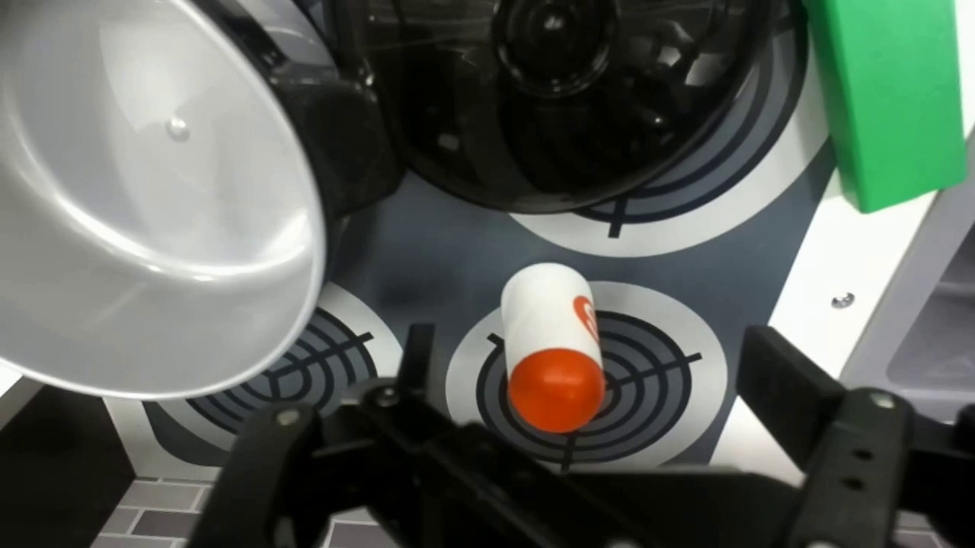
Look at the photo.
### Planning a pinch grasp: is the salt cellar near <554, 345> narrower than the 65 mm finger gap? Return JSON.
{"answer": true}

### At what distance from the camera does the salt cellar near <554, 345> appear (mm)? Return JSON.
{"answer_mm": 172}

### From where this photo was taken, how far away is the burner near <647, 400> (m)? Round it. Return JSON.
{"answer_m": 0.25}

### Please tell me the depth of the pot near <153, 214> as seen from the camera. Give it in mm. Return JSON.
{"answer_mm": 198}

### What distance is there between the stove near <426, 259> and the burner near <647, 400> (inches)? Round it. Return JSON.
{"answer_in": 5}

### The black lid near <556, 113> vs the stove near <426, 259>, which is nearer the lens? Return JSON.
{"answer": "black lid"}

